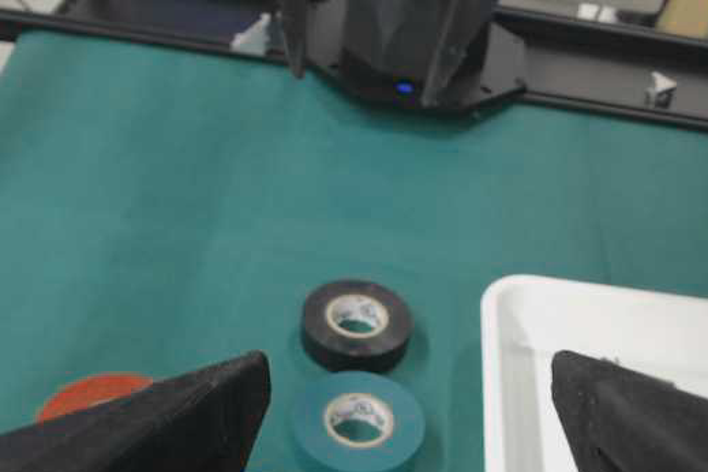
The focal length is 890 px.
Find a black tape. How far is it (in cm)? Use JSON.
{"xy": [356, 321], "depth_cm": 52.5}
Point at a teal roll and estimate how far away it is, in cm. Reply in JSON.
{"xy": [359, 423], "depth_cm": 48.2}
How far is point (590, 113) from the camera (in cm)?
77.9
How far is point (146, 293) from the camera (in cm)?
52.6
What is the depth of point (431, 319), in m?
0.55
